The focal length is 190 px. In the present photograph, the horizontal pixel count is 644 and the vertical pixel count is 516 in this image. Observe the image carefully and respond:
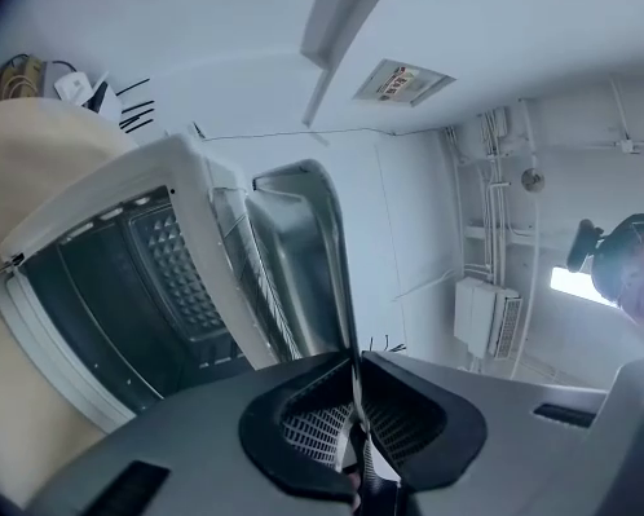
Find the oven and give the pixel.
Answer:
[110, 299]

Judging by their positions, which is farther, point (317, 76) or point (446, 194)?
point (446, 194)

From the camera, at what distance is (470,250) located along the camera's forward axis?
204.5 cm

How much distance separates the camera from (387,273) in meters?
1.994

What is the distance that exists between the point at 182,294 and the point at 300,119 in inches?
61.90

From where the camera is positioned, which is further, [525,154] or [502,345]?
[502,345]

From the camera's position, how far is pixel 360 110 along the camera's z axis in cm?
125.9

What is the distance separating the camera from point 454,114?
1320mm

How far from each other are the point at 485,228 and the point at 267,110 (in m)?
2.425

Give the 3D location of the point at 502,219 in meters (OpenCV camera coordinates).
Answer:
(1.867, -0.403, 1.486)

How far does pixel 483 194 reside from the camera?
1.625m

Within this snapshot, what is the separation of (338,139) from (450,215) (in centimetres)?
160.8

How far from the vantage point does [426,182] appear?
1.898m

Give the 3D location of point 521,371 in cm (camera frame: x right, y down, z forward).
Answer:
(277.8, 173.5, 168.8)

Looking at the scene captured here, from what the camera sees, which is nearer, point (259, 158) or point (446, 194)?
point (259, 158)

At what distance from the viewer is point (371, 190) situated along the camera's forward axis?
1.795 meters

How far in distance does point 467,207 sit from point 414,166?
0.860 metres

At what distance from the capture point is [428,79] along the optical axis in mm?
874
